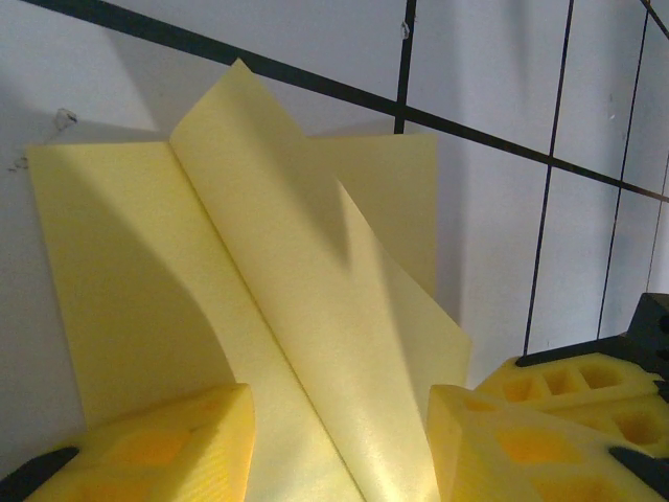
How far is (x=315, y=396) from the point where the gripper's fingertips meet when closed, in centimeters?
1.3

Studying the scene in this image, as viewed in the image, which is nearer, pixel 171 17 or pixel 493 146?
pixel 171 17

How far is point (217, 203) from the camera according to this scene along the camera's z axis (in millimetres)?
81

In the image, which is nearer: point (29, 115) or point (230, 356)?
point (29, 115)

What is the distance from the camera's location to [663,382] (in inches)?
4.57

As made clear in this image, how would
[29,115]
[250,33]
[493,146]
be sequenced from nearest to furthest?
[29,115] → [250,33] → [493,146]

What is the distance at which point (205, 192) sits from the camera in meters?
0.08

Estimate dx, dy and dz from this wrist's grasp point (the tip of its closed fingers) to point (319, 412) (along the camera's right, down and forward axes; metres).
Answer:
(-0.005, 0.008, 0.015)

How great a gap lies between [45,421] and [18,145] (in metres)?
0.05

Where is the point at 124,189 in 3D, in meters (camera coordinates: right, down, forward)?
(-0.037, -0.011, 0.073)

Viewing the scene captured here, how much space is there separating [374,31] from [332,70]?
18mm

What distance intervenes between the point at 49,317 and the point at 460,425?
7.3 cm

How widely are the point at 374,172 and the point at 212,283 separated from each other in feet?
0.17

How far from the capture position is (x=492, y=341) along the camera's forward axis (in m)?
0.17

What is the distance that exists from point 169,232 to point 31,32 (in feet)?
0.12

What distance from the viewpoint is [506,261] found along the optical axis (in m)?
0.17

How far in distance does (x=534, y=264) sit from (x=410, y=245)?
88mm

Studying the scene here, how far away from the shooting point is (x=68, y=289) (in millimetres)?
70

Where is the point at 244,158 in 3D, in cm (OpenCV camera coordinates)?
(-1.7, -1.8, 7.9)

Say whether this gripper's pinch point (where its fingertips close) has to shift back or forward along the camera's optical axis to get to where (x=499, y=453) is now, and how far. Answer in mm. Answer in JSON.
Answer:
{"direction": "back", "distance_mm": 31}

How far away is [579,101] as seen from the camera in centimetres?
19.1

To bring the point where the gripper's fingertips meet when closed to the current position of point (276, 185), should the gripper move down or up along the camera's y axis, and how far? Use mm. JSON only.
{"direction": "up", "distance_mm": 48}

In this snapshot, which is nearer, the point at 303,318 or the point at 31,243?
the point at 31,243

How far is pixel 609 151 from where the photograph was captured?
22.5 centimetres

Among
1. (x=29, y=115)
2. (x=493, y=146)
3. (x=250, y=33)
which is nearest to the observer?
(x=29, y=115)

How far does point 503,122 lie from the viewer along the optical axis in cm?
15.1

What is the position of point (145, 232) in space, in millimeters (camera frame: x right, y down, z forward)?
(-35, -4, 77)
